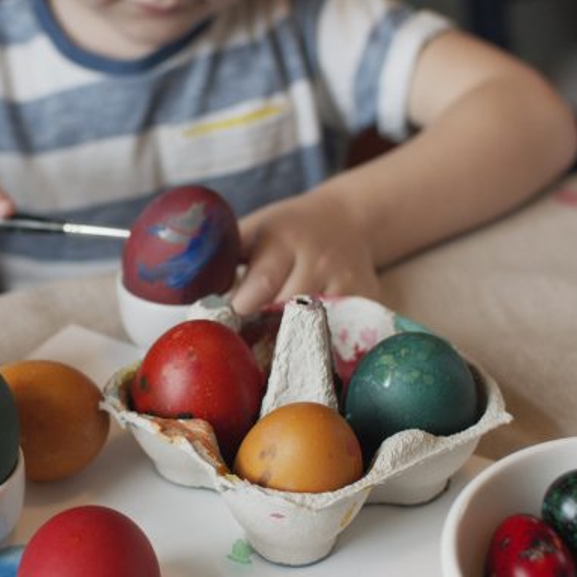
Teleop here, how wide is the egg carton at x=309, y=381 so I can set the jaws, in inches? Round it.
5
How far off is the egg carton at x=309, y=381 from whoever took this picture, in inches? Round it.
23
